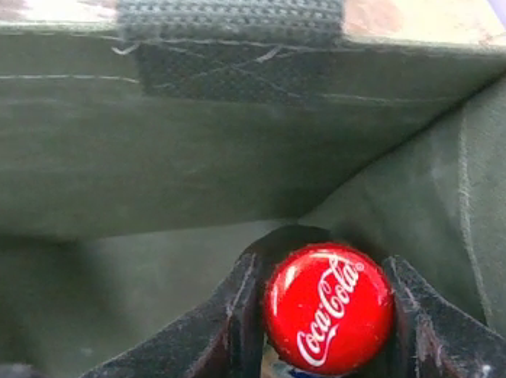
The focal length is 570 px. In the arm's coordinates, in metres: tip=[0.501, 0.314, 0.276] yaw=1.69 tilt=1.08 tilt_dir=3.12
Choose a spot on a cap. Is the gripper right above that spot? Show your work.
Cap: pixel (328, 294)
Going straight down, the gripper lands at: (325, 264)
Offset right in the image ~ -0.008 m
Offset up in the image ~ -0.008 m
Image right, in the arm's axes = (cos(yaw), sin(yaw)) = (cos(1.69), sin(1.69)) = (-0.119, 0.993)
Image up, in the arm's axes = (-sin(yaw), cos(yaw)) = (-0.993, -0.119)
Move = offset right * image right + offset up * image up = -0.008 * (-0.119, 0.993) + (-0.008) * (-0.993, -0.119) = (0.009, -0.007) m
Goal = tip + move = (0.501, 0.314) + (0.009, -0.007) = (0.510, 0.307) m
Length of the move = sqrt(0.009**2 + (-0.007)**2) = 0.011 m
Lined up (within 0.02 m)? 0.011 < 0.02, so yes
